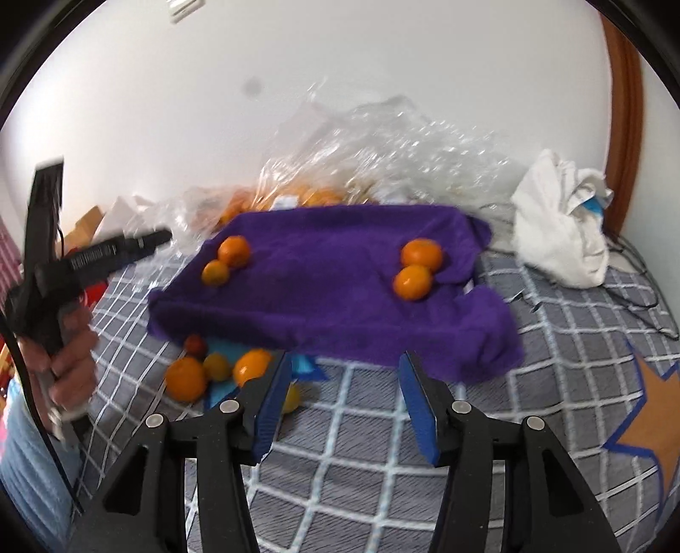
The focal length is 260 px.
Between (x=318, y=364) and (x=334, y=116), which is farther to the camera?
(x=334, y=116)

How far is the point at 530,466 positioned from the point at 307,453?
0.477 ft

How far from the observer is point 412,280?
0.741 ft

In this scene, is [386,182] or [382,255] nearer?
[382,255]

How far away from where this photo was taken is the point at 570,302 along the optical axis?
7.87 inches

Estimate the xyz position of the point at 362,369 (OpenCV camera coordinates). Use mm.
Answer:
(14, 62, 199)

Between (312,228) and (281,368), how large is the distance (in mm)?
288

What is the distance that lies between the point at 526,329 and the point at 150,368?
374 millimetres

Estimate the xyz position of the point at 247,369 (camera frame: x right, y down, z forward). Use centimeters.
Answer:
(-7.4, 6.1, 18.4)

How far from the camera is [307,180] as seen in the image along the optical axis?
42.6 centimetres

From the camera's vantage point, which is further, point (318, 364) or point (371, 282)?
point (371, 282)

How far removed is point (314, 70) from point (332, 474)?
520mm

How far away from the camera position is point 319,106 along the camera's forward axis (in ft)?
1.207

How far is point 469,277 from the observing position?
22.7 centimetres

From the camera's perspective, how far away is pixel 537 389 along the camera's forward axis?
0.147 m

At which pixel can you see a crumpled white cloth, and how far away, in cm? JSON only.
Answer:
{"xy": [561, 230], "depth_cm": 19.5}

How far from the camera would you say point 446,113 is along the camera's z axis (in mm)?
339

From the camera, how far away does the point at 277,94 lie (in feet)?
1.186
